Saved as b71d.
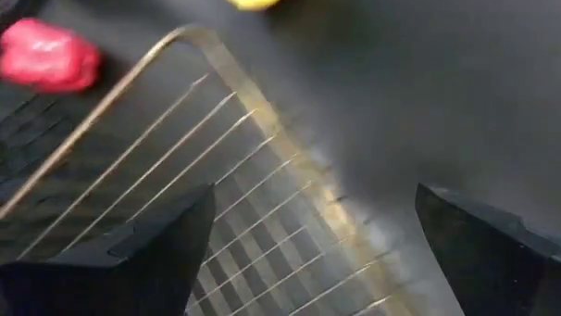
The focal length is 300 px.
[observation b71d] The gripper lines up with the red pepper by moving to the left.
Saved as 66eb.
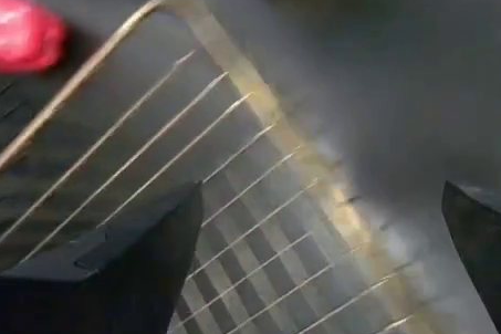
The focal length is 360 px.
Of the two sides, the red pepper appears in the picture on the left.
